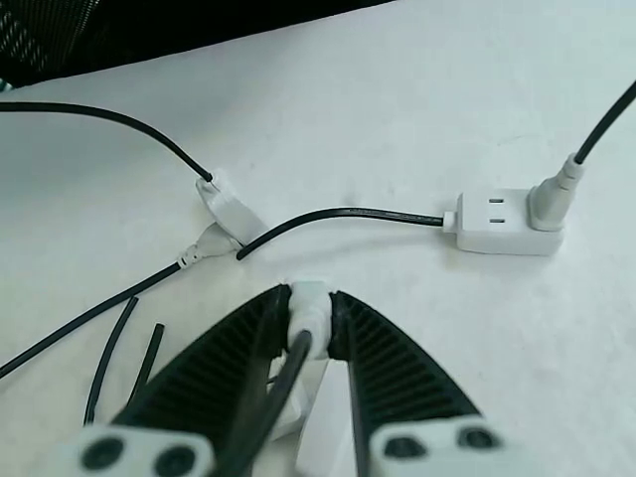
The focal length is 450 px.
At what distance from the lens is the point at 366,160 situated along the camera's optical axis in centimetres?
28.5

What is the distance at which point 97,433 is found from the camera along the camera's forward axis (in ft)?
0.247

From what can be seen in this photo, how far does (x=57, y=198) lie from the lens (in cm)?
33.5

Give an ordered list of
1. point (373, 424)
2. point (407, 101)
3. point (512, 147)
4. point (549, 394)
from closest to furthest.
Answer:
point (373, 424) < point (549, 394) < point (512, 147) < point (407, 101)

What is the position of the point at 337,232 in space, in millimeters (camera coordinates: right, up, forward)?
(15, 0, 263)

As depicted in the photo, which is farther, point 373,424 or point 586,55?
point 586,55

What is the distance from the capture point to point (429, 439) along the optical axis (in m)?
0.075

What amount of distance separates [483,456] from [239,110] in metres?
0.301

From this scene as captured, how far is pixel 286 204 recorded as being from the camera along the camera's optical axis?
11.09 inches

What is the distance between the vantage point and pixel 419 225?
0.829 ft

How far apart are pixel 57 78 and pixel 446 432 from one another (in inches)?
18.44

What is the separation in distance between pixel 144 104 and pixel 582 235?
1.053 ft

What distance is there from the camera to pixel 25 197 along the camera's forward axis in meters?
0.344

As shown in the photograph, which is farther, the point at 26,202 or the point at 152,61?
the point at 152,61

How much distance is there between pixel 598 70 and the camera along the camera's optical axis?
28.0 cm

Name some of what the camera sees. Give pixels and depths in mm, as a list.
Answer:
- seated plug (551, 193): 206 mm
- white plug (310, 316): 121 mm
- served block (497, 221): 230 mm

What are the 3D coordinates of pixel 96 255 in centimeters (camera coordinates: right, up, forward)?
(-14.2, -1.6, 29.8)

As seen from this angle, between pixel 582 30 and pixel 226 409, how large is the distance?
333 millimetres
